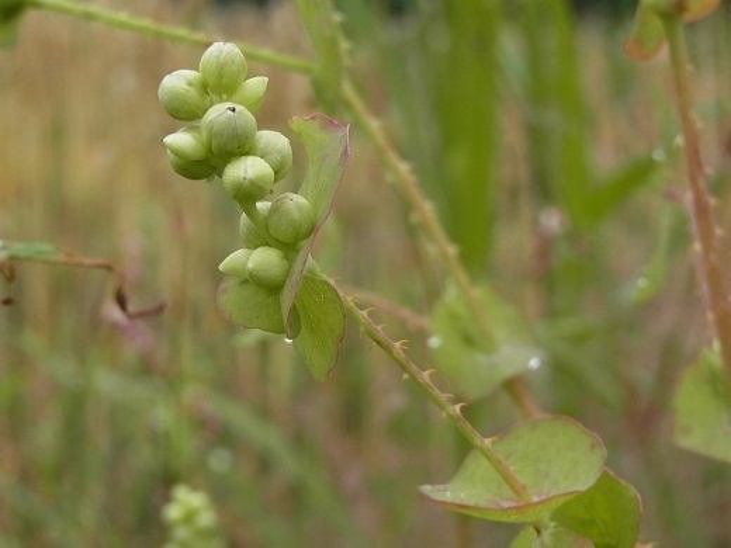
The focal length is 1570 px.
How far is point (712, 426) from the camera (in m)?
0.154
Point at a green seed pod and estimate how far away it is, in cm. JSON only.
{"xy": [228, 129], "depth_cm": 10.6}
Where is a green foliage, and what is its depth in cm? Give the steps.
Pixel: (536, 467)
Edge pixels: (440, 503), (602, 446)
Size in the image = sqrt((602 - 440)^2 + (503 - 446)^2) = 172 px
Physical size ≈ 1.4 cm
Depth = focal length * physical size / size in the image = 1570 * 1.4 / 172 = 12.8 cm
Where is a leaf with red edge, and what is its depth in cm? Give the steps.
Pixel: (315, 190)
Edge pixels: (287, 333), (329, 120)
Size in the image = sqrt((329 - 287)^2 + (333 - 120)^2) = 217 px
Physical size ≈ 1.6 cm
Depth = focal length * physical size / size in the image = 1570 * 1.6 / 217 = 11.6 cm
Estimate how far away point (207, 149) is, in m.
0.109
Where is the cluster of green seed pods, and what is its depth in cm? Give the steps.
Pixel: (236, 160)
Edge pixels: (200, 62), (284, 281)
Size in the image = sqrt((284 - 200)^2 + (281 - 62)^2) = 235 px
Physical size ≈ 1.6 cm
Depth = focal length * physical size / size in the image = 1570 * 1.6 / 235 = 10.7 cm
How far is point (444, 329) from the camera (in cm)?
19.2
